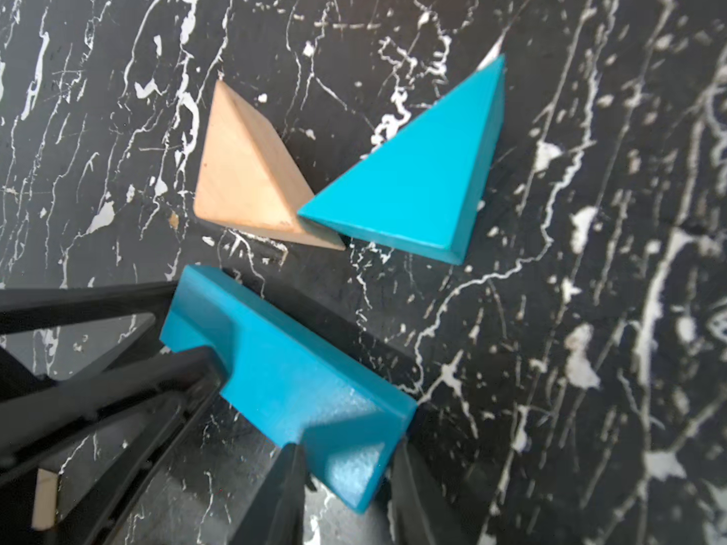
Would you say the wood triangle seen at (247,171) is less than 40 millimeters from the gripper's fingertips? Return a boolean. False
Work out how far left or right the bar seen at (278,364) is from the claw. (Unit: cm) 2.1 centimeters to the left.
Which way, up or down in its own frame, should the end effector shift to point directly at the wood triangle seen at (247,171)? Up.
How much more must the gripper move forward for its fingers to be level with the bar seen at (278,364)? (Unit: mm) 11 millimeters.
